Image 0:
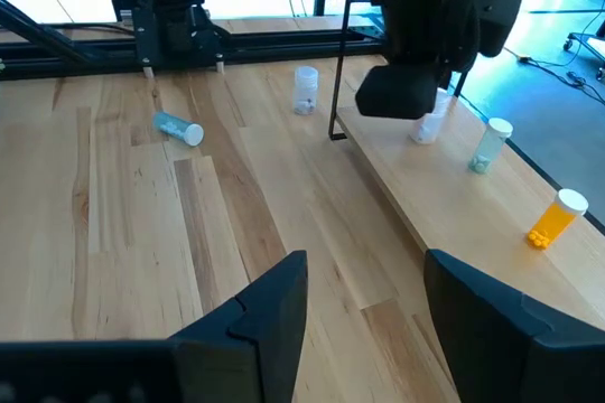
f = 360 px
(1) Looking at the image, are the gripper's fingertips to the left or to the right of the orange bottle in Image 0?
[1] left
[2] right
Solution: 1
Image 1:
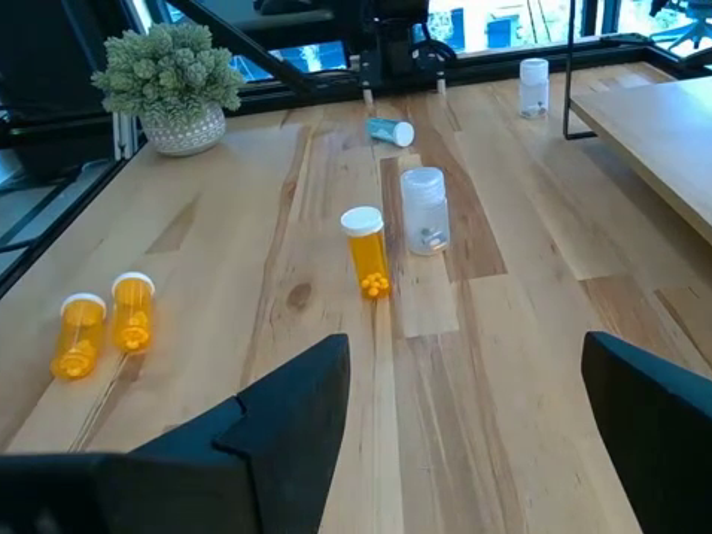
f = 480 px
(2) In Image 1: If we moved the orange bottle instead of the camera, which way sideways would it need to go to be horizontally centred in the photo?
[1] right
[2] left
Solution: 1
